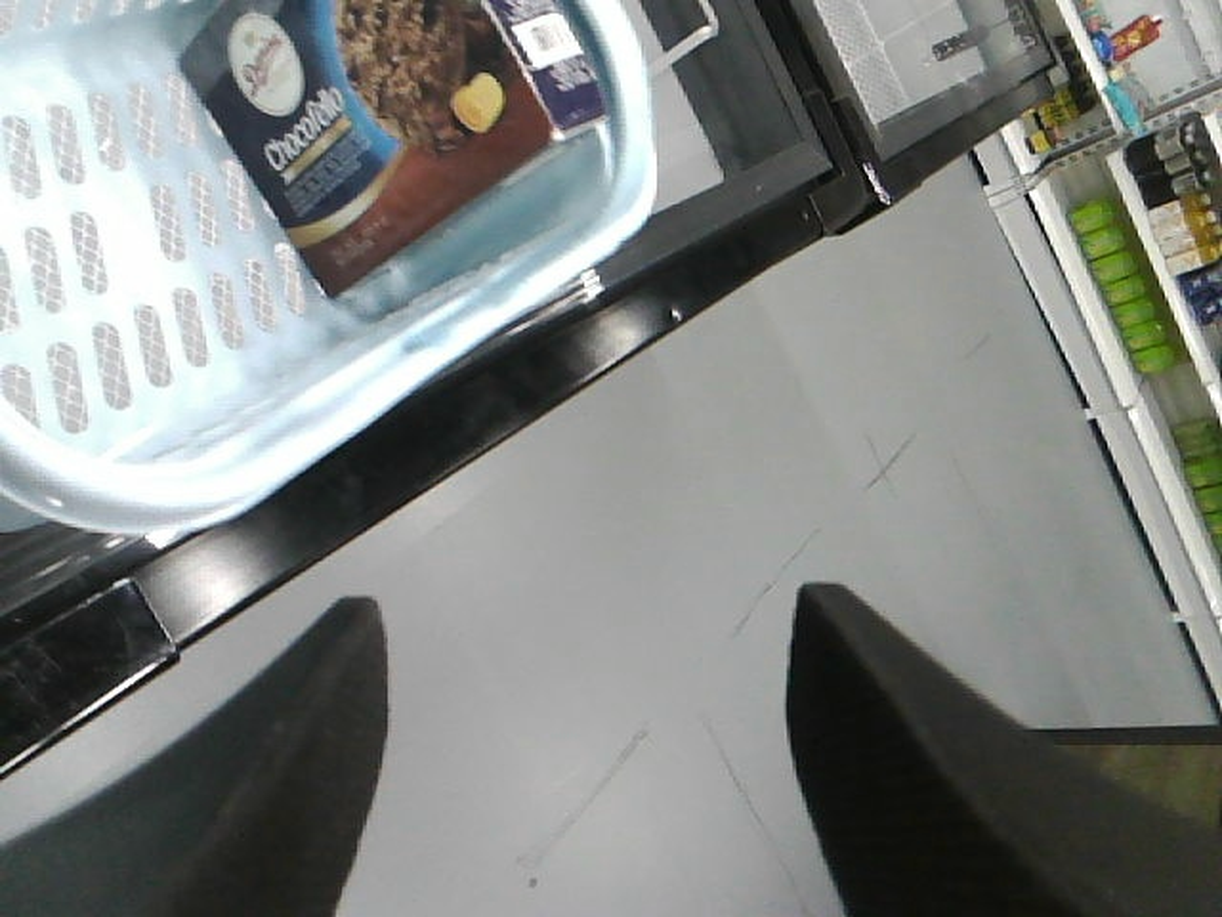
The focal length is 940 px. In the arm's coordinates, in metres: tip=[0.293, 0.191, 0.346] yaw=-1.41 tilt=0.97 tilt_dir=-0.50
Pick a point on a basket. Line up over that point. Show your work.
Basket: at (184, 371)
Where the gripper would land: (17, 707)
Gap right in the picture: about 0.037 m
Gap up in the picture: about 0.129 m
Picture right, in the arm's axes = (cos(yaw), sin(yaw)) = (cos(-1.41), sin(-1.41)) = (0.160, -0.987)
Picture up, in the arm's axes = (-sin(yaw), cos(yaw)) = (0.987, 0.160)
Move = gap right * picture right + gap up * picture up = 0.037 * (0.160, -0.987) + 0.129 * (0.987, 0.160) = (0.133, -0.016) m
Target = tip + move = (0.293, 0.191) + (0.133, -0.016) = (0.426, 0.175) m
Distance to move = sqrt(0.133^2 + (-0.016)^2) = 0.134 m
Lined up before moving (within 0.02 m)? 0.134 >= 0.02, so no
